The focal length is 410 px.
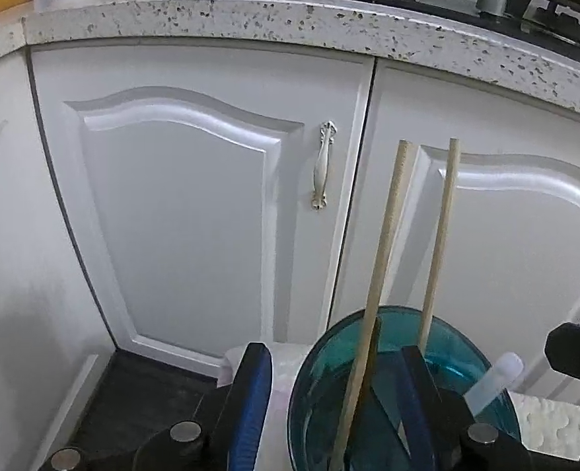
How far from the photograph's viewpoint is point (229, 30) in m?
0.348

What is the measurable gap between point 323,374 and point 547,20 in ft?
2.118

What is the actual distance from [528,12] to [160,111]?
582 millimetres

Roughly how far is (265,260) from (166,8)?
0.342 m

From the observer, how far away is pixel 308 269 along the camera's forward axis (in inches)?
21.43

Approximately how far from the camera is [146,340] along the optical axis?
2.576 feet

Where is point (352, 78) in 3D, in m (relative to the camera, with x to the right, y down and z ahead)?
(0.057, -0.153, 0.370)

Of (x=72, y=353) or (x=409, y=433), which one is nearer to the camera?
(x=409, y=433)

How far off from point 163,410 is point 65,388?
215mm

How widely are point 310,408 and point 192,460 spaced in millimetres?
118

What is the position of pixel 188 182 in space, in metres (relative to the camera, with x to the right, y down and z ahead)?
(-0.128, -0.067, 0.502)

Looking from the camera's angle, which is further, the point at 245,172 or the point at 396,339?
the point at 245,172

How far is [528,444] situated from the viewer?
0.876 ft

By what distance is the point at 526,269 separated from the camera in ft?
1.489

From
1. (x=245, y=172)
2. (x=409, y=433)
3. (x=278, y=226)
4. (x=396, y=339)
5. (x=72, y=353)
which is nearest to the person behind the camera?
(x=409, y=433)

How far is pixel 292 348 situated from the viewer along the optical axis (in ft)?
1.177

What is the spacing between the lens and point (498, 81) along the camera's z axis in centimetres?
31.2

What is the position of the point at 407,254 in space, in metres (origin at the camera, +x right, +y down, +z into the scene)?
(0.145, 0.023, 0.490)

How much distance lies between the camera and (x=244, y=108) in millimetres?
418

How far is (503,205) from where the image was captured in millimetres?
411

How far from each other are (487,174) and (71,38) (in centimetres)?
49.4

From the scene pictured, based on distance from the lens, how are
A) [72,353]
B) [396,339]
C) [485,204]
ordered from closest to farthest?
[396,339], [485,204], [72,353]

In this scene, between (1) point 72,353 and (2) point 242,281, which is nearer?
(2) point 242,281
